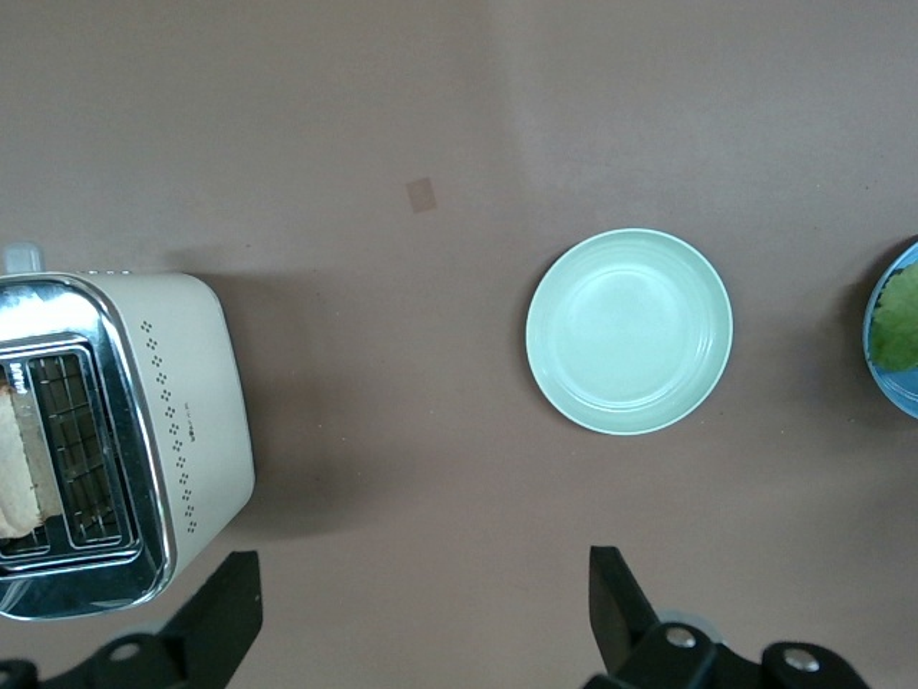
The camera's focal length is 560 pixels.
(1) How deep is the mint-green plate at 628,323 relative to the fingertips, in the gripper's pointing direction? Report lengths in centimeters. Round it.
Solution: Around 39 centimeters.
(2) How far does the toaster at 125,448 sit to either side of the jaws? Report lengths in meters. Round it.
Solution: Left 0.23 meters.
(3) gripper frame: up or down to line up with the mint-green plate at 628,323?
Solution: Up.
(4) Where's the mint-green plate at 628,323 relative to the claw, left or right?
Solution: Right.
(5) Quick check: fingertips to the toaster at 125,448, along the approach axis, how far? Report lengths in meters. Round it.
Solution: Around 0.22 meters.
